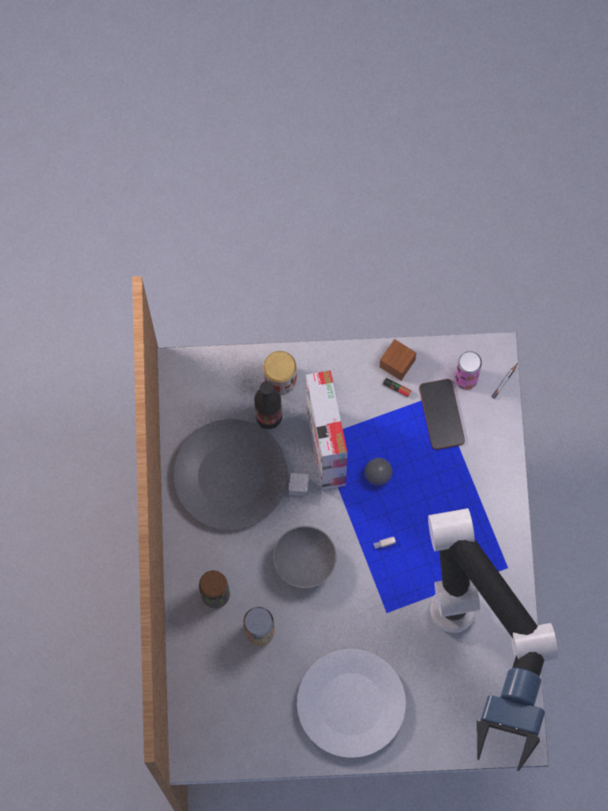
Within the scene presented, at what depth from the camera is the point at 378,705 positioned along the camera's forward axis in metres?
4.884

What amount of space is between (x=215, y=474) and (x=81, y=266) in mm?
1122

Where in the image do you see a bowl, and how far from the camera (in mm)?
(305, 557), 4977 mm

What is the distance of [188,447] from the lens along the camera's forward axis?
16.520 ft

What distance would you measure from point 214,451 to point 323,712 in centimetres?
63.9

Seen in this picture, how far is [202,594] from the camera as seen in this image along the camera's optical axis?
485.0 cm

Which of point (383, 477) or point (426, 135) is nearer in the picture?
point (383, 477)

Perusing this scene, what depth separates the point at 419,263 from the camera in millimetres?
5936

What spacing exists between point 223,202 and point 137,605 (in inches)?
44.02

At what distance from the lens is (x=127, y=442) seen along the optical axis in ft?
19.046

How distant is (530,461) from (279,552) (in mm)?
1064

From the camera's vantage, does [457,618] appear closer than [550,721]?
Yes

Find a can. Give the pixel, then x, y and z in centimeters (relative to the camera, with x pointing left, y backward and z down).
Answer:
(259, 626), at (9.7, -481.5, 47.6)

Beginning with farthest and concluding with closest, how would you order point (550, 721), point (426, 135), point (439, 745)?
point (426, 135) → point (550, 721) → point (439, 745)

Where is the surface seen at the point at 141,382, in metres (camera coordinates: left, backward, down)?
(0.337, -4.613, -0.047)

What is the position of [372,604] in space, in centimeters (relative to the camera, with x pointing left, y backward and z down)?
(-15.2, -495.0, 44.2)

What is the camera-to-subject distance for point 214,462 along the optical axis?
503.9cm

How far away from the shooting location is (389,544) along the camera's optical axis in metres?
4.974

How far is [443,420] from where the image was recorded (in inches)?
199.10
